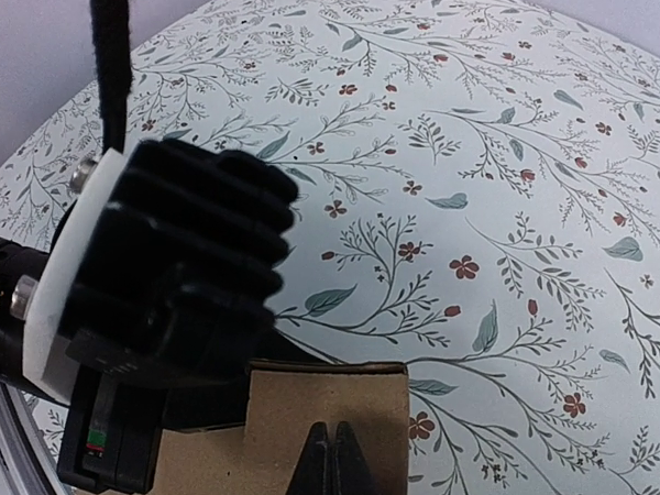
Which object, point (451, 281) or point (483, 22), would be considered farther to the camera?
point (483, 22)

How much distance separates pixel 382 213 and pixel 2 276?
21.3cm

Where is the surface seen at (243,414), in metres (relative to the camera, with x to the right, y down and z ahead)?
(-0.027, 0.053, 0.108)

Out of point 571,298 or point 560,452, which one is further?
point 571,298

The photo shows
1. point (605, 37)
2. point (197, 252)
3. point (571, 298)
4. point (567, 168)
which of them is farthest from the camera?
point (605, 37)

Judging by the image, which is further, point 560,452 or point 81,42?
point 81,42

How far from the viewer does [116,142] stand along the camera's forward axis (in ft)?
0.196

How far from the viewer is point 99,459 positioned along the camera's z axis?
0.258ft

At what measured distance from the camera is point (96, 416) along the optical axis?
8.5cm

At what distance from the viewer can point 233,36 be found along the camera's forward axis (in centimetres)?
42.2

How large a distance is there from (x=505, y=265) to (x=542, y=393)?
0.080 meters

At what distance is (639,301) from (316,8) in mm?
487

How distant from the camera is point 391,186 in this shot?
25.5 centimetres

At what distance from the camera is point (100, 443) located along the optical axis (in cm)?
8.1

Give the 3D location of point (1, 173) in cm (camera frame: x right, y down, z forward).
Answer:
(-46.1, -10.3, 37.8)

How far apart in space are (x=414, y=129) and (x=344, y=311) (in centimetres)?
15.8

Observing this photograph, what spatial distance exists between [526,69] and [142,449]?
0.406 m

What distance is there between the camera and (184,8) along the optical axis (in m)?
0.542

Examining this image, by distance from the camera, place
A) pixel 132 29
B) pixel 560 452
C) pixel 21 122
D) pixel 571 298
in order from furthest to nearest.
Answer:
pixel 132 29
pixel 21 122
pixel 571 298
pixel 560 452

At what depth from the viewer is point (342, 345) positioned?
0.667ft

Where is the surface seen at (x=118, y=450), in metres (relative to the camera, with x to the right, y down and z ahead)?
(-0.058, 0.056, 0.082)

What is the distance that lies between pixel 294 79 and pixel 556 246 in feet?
0.910

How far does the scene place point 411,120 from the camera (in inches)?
11.31
